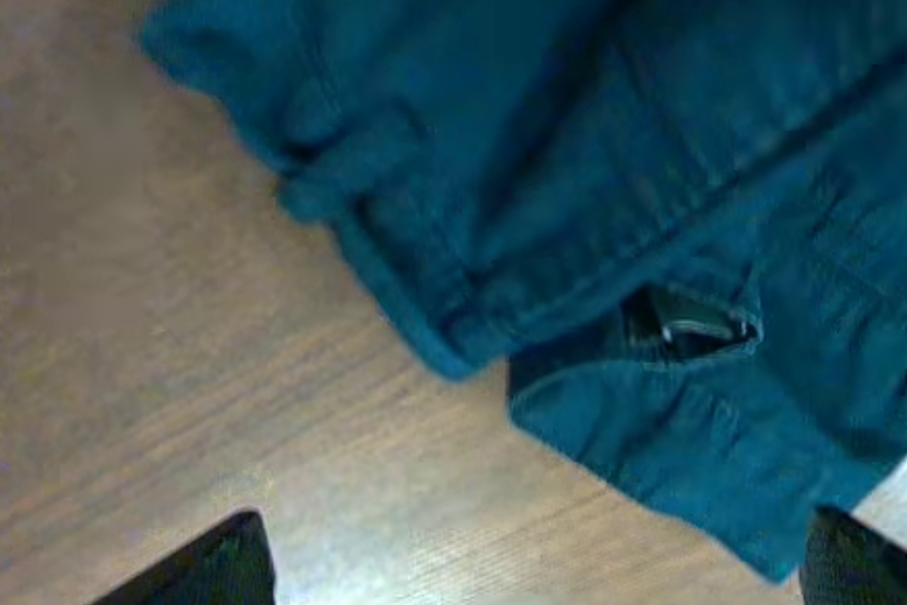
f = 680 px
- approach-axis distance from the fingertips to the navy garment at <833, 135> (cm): 13.9
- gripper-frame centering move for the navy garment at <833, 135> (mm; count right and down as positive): (90, -28)
